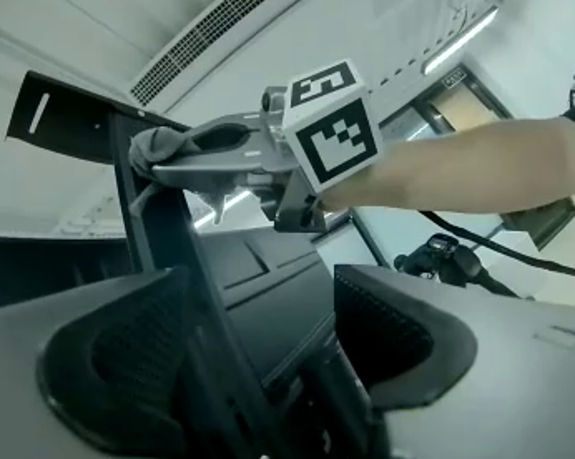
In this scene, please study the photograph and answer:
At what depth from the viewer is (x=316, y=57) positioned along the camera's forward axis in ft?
4.483

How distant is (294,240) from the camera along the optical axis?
0.683 metres

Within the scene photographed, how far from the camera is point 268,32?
3.269ft

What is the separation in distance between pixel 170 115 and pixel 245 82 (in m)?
0.498

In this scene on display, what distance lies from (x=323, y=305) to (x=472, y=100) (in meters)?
3.890

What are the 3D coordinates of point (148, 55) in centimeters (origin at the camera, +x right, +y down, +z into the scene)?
(-79.0, -93.6, 104.5)

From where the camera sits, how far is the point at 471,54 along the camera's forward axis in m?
2.522

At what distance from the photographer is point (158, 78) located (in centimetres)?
98.0

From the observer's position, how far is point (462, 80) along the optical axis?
2779mm

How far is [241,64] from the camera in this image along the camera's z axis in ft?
3.712

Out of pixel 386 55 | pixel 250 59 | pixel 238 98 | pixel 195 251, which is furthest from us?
pixel 386 55

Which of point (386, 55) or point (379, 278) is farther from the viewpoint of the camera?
point (386, 55)

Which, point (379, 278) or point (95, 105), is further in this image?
point (95, 105)

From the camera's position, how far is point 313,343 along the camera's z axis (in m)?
0.439

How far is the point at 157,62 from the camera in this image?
922 millimetres

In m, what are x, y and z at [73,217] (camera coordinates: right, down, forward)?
(-1.816, 0.014, 1.770)

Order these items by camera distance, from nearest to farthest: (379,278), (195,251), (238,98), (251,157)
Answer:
(379,278), (251,157), (195,251), (238,98)

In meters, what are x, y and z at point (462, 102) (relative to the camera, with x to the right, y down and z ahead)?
(2.564, -1.612, 2.899)

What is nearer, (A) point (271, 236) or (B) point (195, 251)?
(B) point (195, 251)

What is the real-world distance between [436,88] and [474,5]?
4.177 feet

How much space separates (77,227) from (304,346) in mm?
2433

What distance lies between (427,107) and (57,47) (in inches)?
161.93

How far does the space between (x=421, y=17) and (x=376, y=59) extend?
662 mm
